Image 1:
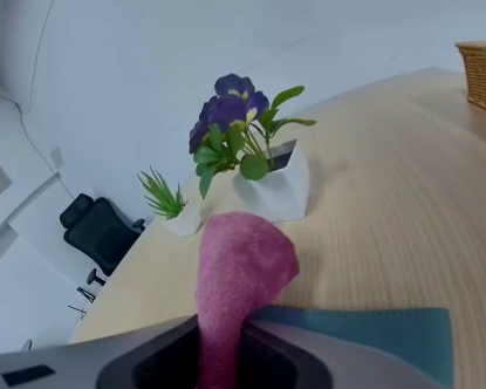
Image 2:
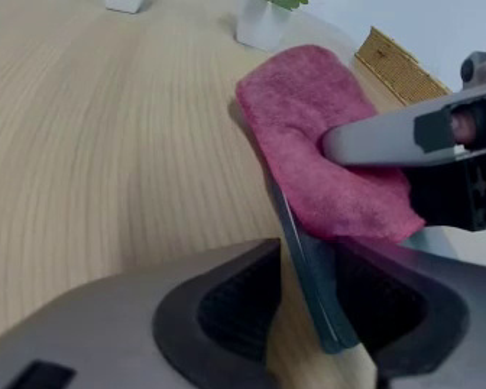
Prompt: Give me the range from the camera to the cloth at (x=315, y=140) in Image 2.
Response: 13.3 centimetres

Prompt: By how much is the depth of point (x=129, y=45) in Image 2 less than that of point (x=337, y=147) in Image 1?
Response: 11.0 centimetres

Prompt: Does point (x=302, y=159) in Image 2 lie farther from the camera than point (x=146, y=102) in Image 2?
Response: no

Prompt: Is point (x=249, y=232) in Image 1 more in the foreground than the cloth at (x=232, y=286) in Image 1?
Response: no

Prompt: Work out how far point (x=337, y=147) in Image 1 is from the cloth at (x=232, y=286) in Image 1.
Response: 28.8 centimetres

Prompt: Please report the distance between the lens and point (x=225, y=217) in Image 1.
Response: 11.6 centimetres

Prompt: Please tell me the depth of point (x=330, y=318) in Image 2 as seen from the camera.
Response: 10.4 centimetres

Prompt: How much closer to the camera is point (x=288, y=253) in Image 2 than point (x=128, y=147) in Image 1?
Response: 86.9 centimetres

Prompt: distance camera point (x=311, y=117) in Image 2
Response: 13.1 centimetres

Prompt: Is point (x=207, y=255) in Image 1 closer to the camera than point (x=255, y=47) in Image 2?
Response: yes

